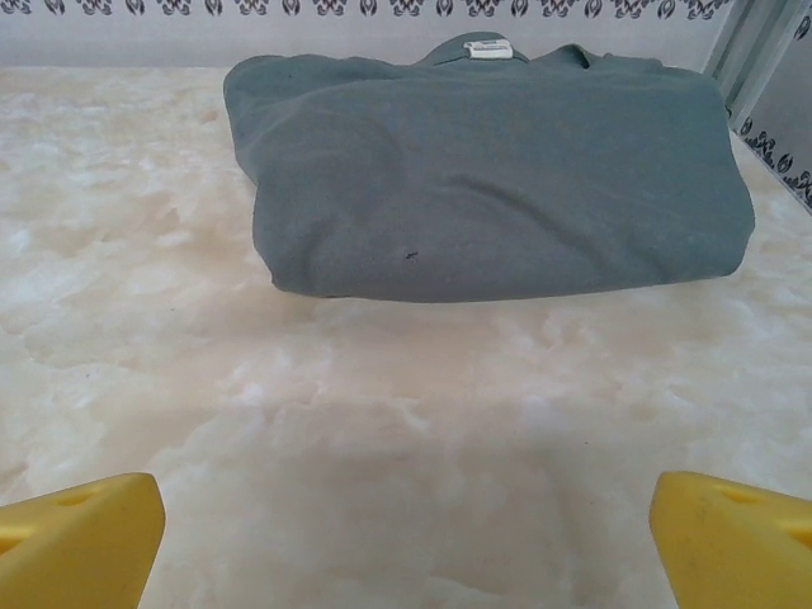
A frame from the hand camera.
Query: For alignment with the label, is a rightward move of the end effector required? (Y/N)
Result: Y
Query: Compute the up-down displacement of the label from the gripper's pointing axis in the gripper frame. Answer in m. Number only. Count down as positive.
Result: -0.083
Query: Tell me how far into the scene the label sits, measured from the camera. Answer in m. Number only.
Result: 0.289
